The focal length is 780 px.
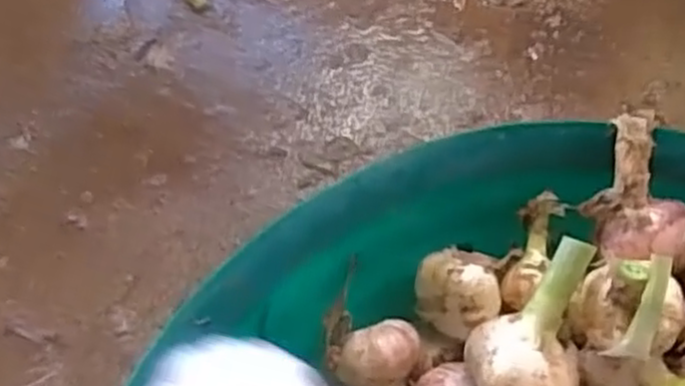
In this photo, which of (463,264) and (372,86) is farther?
(372,86)

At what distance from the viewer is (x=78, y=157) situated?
25.96 inches

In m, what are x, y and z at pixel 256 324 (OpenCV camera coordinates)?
(-0.048, 0.074, 0.435)

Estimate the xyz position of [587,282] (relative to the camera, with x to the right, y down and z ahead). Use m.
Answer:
(0.137, 0.050, 0.437)

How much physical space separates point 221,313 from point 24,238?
273 millimetres

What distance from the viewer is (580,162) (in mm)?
473

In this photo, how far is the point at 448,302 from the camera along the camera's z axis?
1.538 ft

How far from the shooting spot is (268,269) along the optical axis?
0.433 meters

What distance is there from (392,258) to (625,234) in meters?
0.137

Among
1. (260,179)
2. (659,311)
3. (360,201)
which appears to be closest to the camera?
(659,311)

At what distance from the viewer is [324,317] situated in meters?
0.467

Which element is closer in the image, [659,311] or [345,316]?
[659,311]

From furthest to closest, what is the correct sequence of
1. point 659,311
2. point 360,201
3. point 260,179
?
1. point 260,179
2. point 360,201
3. point 659,311

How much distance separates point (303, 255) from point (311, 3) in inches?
15.51

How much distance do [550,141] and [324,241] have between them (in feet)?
0.496

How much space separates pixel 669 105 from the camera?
2.308 feet

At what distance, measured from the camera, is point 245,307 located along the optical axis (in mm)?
428

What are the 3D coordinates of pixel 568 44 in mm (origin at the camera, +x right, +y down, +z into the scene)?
(219, -144, 754)

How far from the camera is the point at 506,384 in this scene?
1.358 ft

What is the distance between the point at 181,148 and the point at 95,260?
124 mm

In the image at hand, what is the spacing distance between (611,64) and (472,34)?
134 mm

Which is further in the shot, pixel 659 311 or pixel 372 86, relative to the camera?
pixel 372 86

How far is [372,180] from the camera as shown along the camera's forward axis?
0.455m
